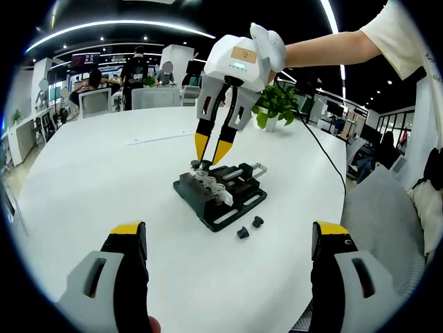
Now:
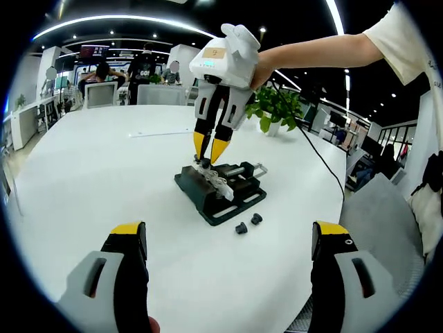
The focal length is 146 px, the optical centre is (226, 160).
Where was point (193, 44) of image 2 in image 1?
[185, 44]
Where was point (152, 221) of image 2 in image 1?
[152, 230]
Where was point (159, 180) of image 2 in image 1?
[158, 188]
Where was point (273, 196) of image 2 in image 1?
[273, 196]
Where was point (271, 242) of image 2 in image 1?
[273, 244]
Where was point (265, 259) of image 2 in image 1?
[268, 262]
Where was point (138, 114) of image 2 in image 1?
[135, 119]
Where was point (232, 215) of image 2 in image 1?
[233, 219]
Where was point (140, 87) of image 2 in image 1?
[134, 91]
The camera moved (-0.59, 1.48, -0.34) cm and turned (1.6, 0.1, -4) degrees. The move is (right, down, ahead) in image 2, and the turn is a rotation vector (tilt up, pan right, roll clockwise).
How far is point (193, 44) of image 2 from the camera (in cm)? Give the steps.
Match in image 1: (185, 44)
Lens distortion: too large to triangulate
Depth by eye ≈ 419.8 cm
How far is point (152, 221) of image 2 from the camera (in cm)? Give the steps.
Match in image 1: (152, 230)
Lens distortion: too large to triangulate
Depth by eye ≈ 18.7 cm
